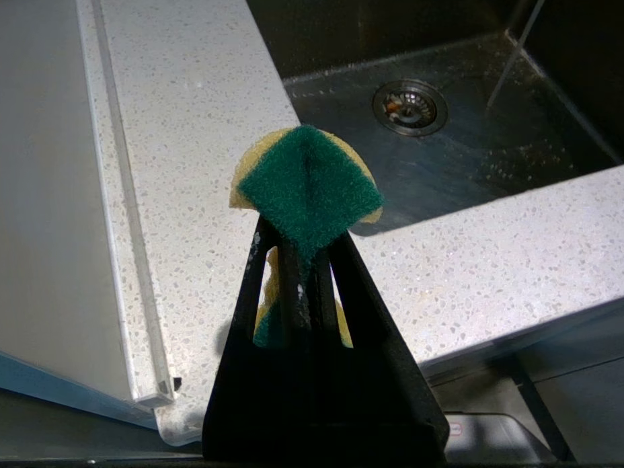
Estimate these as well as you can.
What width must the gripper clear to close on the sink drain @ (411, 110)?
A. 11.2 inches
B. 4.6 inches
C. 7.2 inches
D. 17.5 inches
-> B
